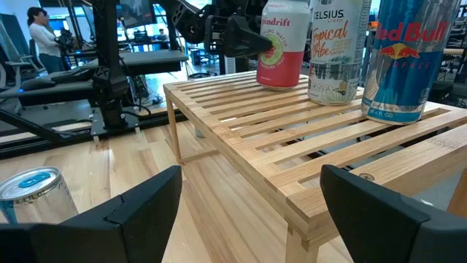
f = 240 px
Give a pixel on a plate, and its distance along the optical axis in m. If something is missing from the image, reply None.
None
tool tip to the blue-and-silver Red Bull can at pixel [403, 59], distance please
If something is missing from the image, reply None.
0.180 m
